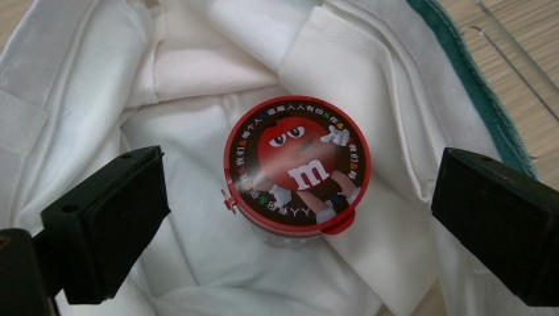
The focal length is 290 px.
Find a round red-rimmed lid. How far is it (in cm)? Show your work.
Location: (297, 157)
Edge pixels: (224, 165), (371, 165)
Apparent size = 371 - 224 = 147 px
Actual size ≈ 6.3 cm
Depth = focal length * actual size / apparent size = 290 * 6.3 / 147 = 12.4 cm
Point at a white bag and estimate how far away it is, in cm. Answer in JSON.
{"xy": [131, 75], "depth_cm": 18.0}
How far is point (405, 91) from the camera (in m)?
0.155
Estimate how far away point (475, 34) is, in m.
0.237
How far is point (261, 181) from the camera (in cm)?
11.9
